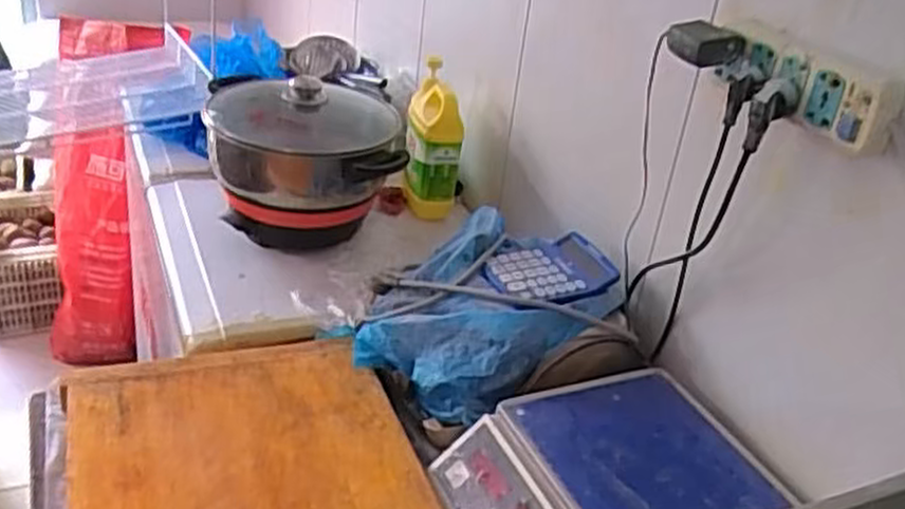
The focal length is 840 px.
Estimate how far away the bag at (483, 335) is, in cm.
106.1
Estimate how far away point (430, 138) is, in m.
1.386
